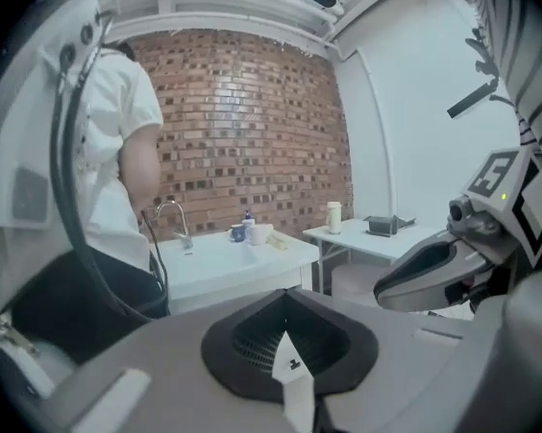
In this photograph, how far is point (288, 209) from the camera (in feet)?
3.34

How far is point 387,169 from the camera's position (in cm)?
90.4

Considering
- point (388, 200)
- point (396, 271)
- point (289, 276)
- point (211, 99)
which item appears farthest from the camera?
point (388, 200)

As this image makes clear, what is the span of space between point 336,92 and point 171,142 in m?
1.51

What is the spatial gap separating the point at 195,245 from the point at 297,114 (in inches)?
44.79

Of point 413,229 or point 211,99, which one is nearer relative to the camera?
point 413,229

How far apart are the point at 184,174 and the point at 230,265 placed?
595 mm

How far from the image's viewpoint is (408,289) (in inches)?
3.15

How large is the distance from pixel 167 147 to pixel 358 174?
145.7cm

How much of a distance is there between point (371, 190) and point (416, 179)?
1.284 feet

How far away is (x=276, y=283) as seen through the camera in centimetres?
48.3

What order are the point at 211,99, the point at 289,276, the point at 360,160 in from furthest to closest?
the point at 360,160 > the point at 211,99 > the point at 289,276

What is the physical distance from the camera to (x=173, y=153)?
716 mm

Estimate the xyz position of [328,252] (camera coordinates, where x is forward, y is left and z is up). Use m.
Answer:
(1.056, -0.444, -0.287)

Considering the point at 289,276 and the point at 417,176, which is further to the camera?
the point at 417,176

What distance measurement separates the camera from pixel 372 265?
940 millimetres

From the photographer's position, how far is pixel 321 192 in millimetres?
1111

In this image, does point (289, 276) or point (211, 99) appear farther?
point (211, 99)

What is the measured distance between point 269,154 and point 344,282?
991 millimetres

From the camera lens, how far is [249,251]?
64.1cm

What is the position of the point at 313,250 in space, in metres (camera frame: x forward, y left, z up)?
(0.494, -0.152, -0.121)

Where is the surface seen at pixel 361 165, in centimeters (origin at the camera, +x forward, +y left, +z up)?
(111.4, -80.2, 46.5)

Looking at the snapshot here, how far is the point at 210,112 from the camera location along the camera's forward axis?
76.1cm
